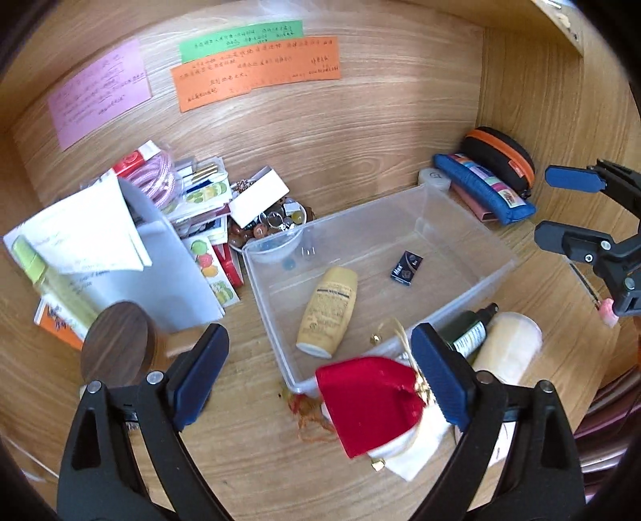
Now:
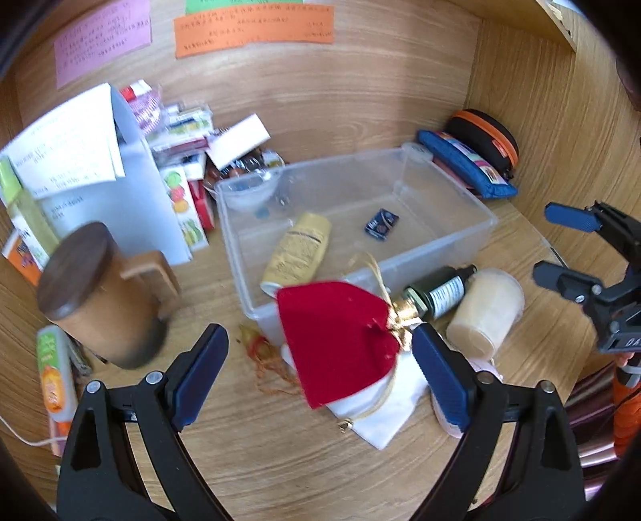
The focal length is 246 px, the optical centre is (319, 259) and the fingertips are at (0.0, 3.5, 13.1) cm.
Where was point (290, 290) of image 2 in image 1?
[328, 368]
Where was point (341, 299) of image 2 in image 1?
[374, 371]
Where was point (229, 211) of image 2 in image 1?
[257, 265]
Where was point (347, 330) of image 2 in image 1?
[379, 395]
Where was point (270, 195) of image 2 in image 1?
[295, 247]
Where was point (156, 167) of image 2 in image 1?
[180, 238]
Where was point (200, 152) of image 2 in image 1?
[221, 216]
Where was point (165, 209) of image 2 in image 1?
[195, 275]
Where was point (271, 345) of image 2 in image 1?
[310, 399]
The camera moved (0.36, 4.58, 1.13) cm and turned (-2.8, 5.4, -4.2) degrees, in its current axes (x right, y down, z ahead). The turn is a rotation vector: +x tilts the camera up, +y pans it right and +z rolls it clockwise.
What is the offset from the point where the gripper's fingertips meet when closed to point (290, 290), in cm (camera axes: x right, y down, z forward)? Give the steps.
In image 1: (328, 368)
Lens distortion: too large to triangulate
Estimated depth ≈ 13.9 cm
Right of the camera = (x - centre x) · depth / focal length = (290 - 319) · 13.9 / 246 = -1.6 cm
Down from the camera = (y - centre y) · depth / focal length = (290 - 259) · 13.9 / 246 = 1.8 cm
From the fingertips = (right, down, depth) - fingertips = (-1.6, 1.8, 13.9) - (0.0, 3.5, 13.1) = (-1.6, -1.7, 0.8) cm
Would closing now pinch that exact spot? maybe
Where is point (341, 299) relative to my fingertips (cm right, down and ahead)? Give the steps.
In image 1: (374, 371)
Lens distortion: too large to triangulate
Estimated depth ≈ 14.2 cm
Right of the camera = (x - centre x) · depth / focal length = (341 - 319) · 14.2 / 246 = 1.3 cm
Down from the camera = (y - centre y) · depth / focal length = (299 - 259) · 14.2 / 246 = 2.3 cm
From the fingertips = (right, down, depth) - fingertips = (1.3, 2.3, 14.2) - (0.0, 3.5, 13.1) = (1.3, -1.2, 1.1) cm
Would closing now pinch that exact spot? maybe
